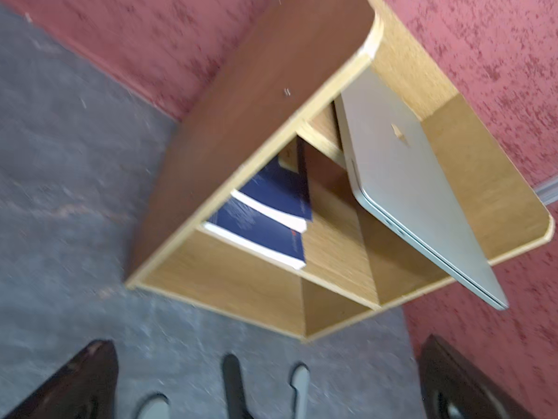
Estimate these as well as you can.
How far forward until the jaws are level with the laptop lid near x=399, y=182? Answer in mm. About 181 millimeters
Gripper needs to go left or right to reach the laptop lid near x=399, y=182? Right
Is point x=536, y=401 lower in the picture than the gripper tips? Yes
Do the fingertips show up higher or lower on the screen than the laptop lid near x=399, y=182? Lower
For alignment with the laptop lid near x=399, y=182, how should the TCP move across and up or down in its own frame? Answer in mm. Right 117 millimeters, down 44 millimeters
